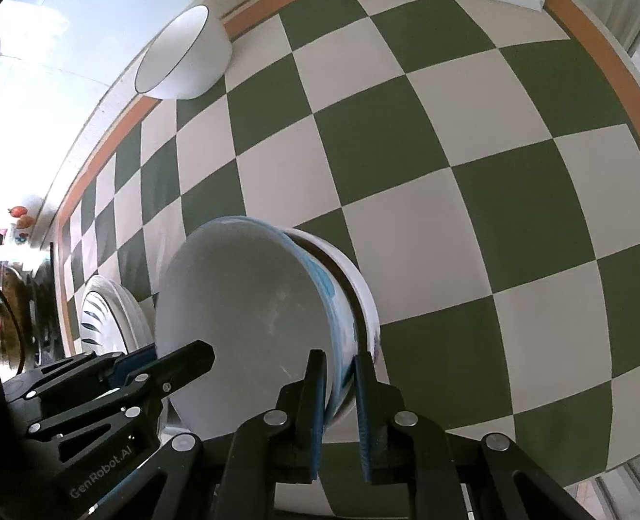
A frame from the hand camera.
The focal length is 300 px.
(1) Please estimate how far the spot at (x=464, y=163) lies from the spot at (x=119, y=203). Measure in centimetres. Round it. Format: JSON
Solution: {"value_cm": 41}
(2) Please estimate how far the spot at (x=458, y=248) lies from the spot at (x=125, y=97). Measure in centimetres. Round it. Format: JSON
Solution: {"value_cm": 50}
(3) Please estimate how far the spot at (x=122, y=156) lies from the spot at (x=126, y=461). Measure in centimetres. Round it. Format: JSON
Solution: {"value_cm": 41}
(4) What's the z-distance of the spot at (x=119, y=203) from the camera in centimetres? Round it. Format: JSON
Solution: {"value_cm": 34}
